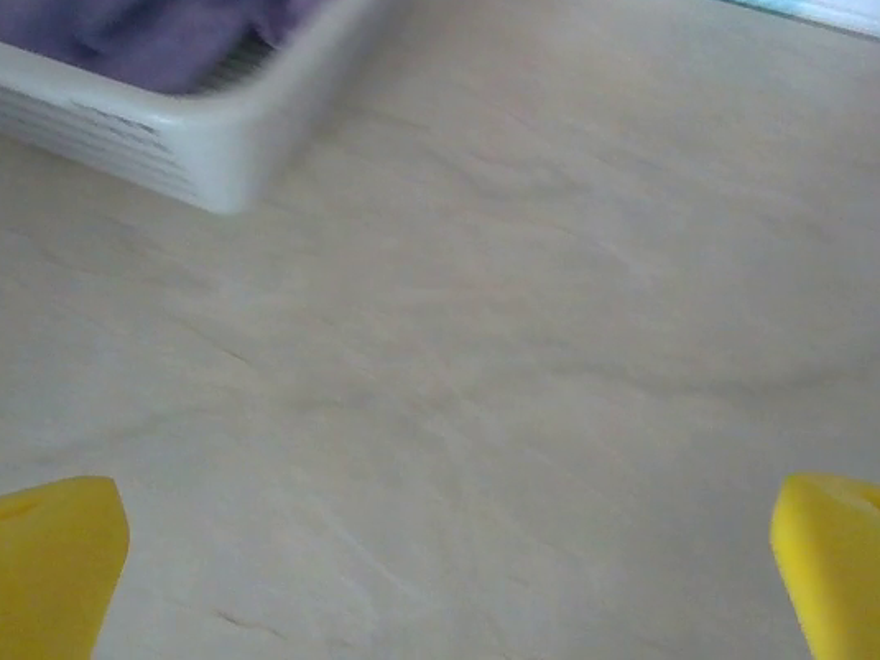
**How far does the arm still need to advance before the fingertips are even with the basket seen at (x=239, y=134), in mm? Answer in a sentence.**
The forward distance from the fingertips along the gripper's axis to the basket seen at (x=239, y=134) is 169 mm.

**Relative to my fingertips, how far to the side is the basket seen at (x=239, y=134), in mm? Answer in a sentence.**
The side offset from the fingertips to the basket seen at (x=239, y=134) works out to 76 mm to the left.

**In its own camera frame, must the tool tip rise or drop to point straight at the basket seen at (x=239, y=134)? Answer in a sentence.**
To point straight at the basket seen at (x=239, y=134), the robot's hand shifts in its camera picture up.

